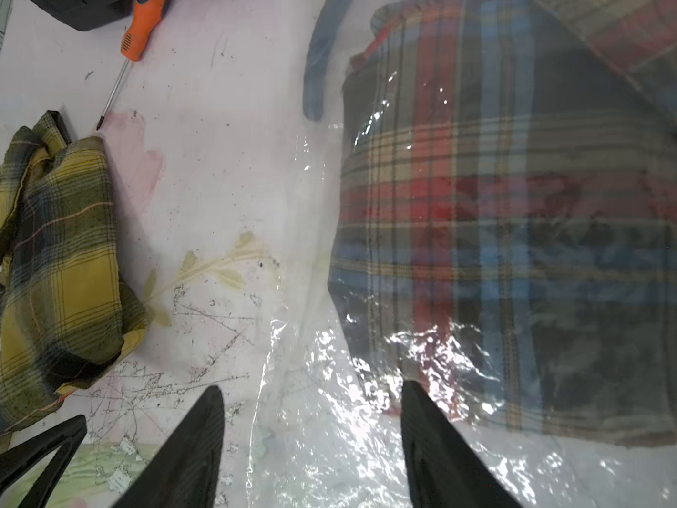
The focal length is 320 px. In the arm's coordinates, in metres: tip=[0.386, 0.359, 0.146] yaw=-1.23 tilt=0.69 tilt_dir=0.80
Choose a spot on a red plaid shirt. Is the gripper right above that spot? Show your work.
Red plaid shirt: pixel (523, 237)
Going straight down, the gripper lands at: (360, 345)
Gap right in the picture: about 0.073 m
Gap up in the picture: about 0.050 m
Picture right, in the arm's axes = (cos(yaw), sin(yaw)) = (cos(-1.23), sin(-1.23)) = (0.334, -0.942)
Picture up, in the arm's axes = (-sin(yaw), cos(yaw)) = (0.942, 0.334)
Move = gap right * picture right + gap up * picture up = 0.073 * (0.334, -0.942) + 0.050 * (0.942, 0.334) = (0.071, -0.052) m
Goal = tip + move = (0.386, 0.359) + (0.071, -0.052) = (0.457, 0.307) m
Distance to move = sqrt(0.071^2 + (-0.052)^2) = 0.088 m
Lined up (within 0.02 m)? 0.088 >= 0.02, so no
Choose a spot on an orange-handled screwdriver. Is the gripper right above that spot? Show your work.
Orange-handled screwdriver: pixel (144, 24)
Going straight down, the gripper lands at: (360, 345)
Gap right in the picture: about -0.195 m
Gap up in the picture: about 0.240 m
Picture right, in the arm's axes = (cos(yaw), sin(yaw)) = (cos(-1.23), sin(-1.23)) = (0.334, -0.942)
Picture up, in the arm's axes = (-sin(yaw), cos(yaw)) = (0.942, 0.334)
Move = gap right * picture right + gap up * picture up = -0.195 * (0.334, -0.942) + 0.240 * (0.942, 0.334) = (0.161, 0.264) m
Goal = tip + move = (0.386, 0.359) + (0.161, 0.264) = (0.547, 0.623) m
Distance to move = sqrt(0.161^2 + 0.264^2) = 0.309 m
Lined up (within 0.02 m)? 0.309 >= 0.02, so no
